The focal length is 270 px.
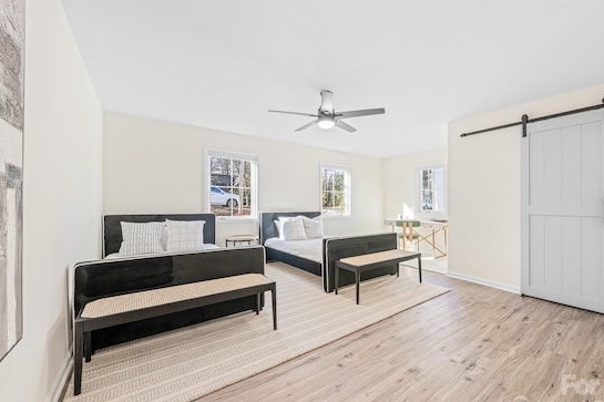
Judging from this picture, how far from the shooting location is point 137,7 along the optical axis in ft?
6.30

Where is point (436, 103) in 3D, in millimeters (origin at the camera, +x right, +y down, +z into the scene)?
(1762, -1268, 3358)

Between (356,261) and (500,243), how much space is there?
6.74ft

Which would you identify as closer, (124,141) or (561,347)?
(561,347)

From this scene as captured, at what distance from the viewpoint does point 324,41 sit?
2.16 meters

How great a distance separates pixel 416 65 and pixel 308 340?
267 centimetres

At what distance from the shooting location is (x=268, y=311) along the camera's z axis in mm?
2829

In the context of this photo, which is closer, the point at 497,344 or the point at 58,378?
the point at 58,378

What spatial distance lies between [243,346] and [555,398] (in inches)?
82.8

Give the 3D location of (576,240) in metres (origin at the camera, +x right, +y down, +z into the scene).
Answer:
(3.07, 0.44, 2.73)

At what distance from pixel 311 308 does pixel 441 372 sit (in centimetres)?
139

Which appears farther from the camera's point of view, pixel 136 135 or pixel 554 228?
pixel 136 135

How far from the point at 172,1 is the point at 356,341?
9.32ft

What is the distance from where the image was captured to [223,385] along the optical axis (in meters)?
1.71

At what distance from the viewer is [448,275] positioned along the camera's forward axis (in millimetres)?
4027

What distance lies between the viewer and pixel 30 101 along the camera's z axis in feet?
4.46

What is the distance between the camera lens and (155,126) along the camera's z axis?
4.42 m

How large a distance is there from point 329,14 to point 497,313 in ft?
10.5

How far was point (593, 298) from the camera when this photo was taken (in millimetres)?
2602

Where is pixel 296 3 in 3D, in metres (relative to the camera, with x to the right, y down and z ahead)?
(-0.03, -1.31, 1.79)

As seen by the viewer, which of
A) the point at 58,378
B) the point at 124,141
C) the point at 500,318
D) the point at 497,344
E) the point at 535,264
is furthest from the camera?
the point at 124,141

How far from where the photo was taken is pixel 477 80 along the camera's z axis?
2696 mm

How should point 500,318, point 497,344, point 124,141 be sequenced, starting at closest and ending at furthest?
point 497,344 → point 500,318 → point 124,141
